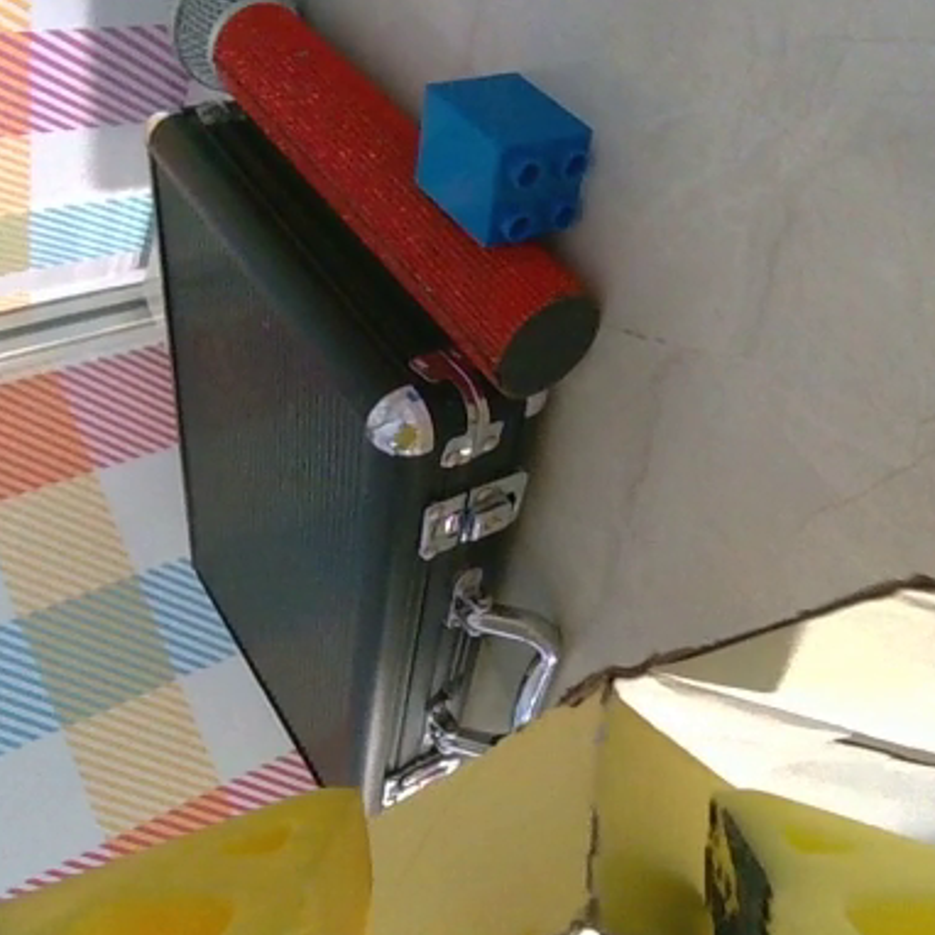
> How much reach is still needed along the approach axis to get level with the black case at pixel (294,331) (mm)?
238 mm.
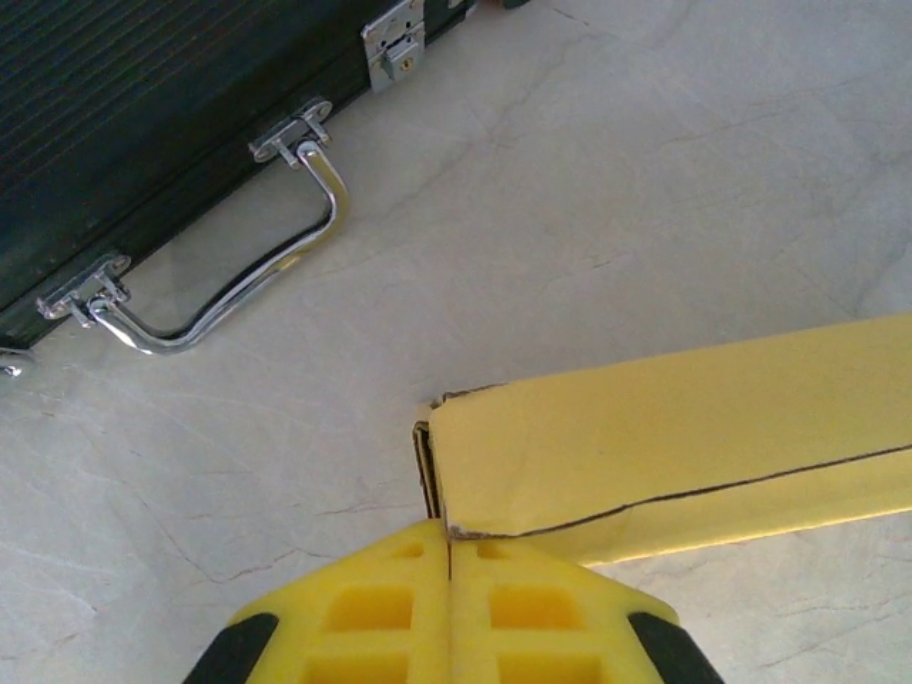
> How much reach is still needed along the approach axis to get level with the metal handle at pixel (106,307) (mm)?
121 mm.
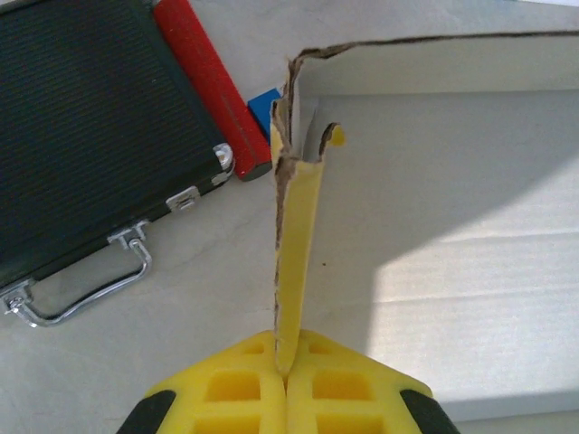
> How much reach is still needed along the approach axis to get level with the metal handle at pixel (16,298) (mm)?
144 mm.
